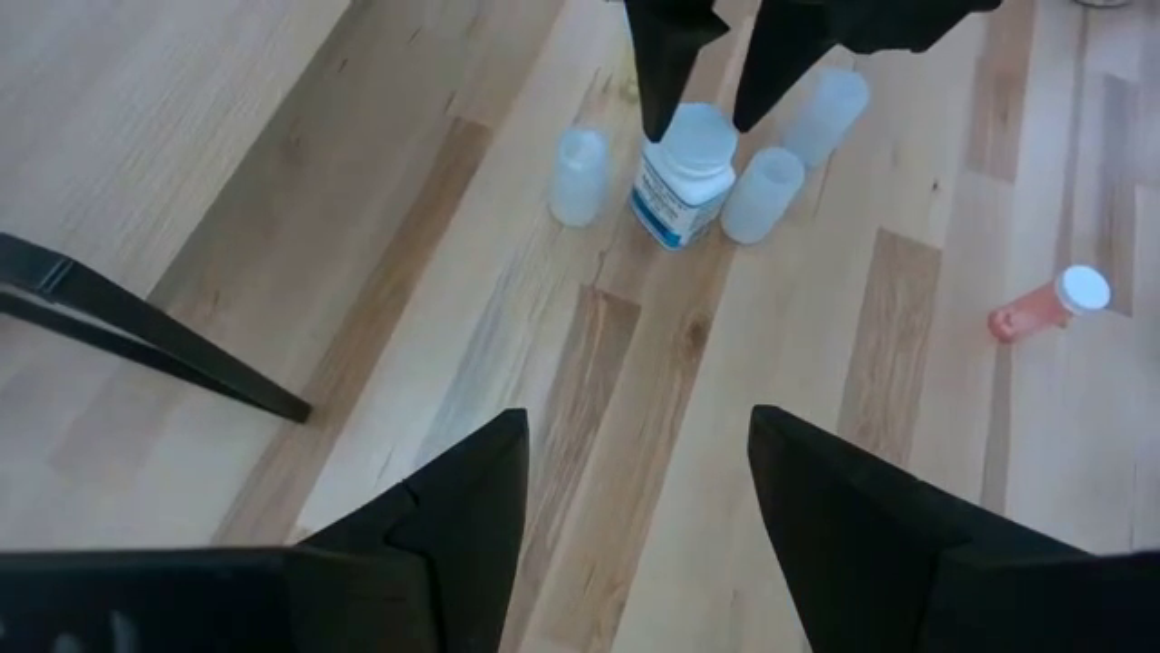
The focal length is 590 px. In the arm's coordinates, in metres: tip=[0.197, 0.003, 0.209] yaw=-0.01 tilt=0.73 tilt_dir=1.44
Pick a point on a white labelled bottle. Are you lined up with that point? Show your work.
White labelled bottle: at (684, 176)
Going straight down, the gripper lands at: (560, 521)
Offset right in the image ≈ 0.059 m
Offset up in the image ≈ 0.172 m
Image right, in the arm's axes = (cos(yaw), sin(yaw)) = (cos(-0.01), sin(-0.01)) = (1.000, -0.010)
Image up, in the arm's axes = (-sin(yaw), cos(yaw)) = (0.010, 1.000)
Move = offset right × image right + offset up × image up = 0.059 × (1.000, -0.010) + 0.172 × (0.010, 1.000) = (0.061, 0.171) m
Target = tip + move = (0.197, 0.003) + (0.061, 0.171) = (0.258, 0.174) m
Length of the move = √(0.061² + 0.171²) = 0.182 m
Lined up (within 0.02 m)? 0.182 ≥ 0.02, so no
